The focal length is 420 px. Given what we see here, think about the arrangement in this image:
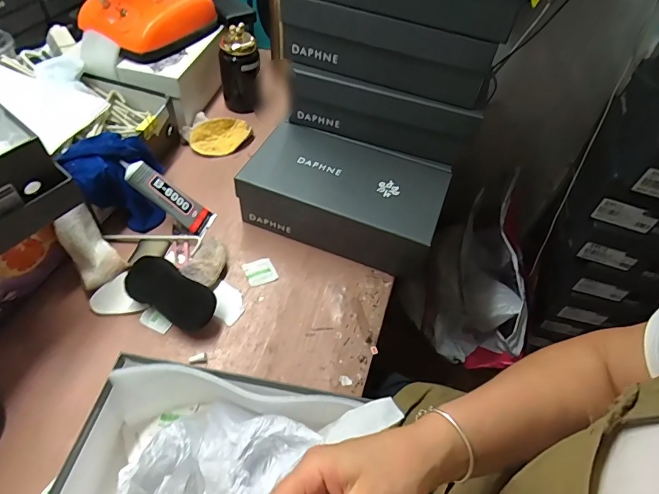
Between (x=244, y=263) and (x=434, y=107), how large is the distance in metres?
0.360

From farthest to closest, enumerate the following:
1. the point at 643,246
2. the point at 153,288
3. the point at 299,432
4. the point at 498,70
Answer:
the point at 498,70
the point at 643,246
the point at 153,288
the point at 299,432

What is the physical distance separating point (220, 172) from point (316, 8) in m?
0.306

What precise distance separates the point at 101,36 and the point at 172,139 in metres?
0.206

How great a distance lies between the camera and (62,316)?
56.0 centimetres

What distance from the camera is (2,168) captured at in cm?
41.0

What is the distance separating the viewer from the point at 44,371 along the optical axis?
52.3 cm

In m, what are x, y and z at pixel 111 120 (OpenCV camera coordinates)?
(-0.383, -0.222, 0.729)

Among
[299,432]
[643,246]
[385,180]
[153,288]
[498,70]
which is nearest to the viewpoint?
[299,432]

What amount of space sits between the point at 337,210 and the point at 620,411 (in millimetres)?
395

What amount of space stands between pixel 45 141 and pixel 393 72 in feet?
1.852

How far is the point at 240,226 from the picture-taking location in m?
0.676

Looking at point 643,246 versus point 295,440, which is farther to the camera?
point 643,246

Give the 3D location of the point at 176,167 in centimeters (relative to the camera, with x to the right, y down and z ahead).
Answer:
(-26.7, -13.8, 72.6)

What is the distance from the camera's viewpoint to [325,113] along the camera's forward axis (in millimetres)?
659

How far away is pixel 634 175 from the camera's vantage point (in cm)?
68.5

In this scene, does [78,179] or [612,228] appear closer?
[78,179]

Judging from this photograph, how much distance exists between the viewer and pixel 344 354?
1.822 ft

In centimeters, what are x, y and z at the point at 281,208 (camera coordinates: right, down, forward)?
(-7.1, -5.7, 62.1)

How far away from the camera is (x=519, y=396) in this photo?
1.085ft

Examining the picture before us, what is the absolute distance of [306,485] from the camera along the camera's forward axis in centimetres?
26.5

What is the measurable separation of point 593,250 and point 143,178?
0.834m

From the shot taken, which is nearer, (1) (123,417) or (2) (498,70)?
(1) (123,417)
